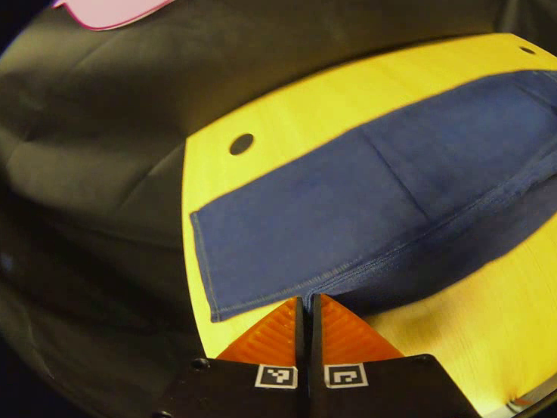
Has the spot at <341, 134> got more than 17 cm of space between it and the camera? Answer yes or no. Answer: Yes.
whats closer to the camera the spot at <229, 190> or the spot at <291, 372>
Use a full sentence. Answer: Of the spot at <229, 190> and the spot at <291, 372>, the camera is closer to the spot at <291, 372>.
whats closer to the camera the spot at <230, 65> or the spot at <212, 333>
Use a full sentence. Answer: Of the spot at <230, 65> and the spot at <212, 333>, the one in front from the camera's view is the spot at <212, 333>.
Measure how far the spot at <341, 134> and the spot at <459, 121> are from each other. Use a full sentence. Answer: From the spot at <341, 134> to the spot at <459, 121> it is 18.7 cm.
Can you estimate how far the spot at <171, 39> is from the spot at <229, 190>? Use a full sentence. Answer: The 3D distance between the spot at <229, 190> and the spot at <171, 39> comes to 33.6 cm.
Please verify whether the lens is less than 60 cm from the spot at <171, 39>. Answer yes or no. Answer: Yes.
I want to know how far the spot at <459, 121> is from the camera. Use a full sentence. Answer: The spot at <459, 121> is at a depth of 25.7 cm.
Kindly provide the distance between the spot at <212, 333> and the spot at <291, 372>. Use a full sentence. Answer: The direct distance between the spot at <212, 333> and the spot at <291, 372> works out to 26.0 cm.
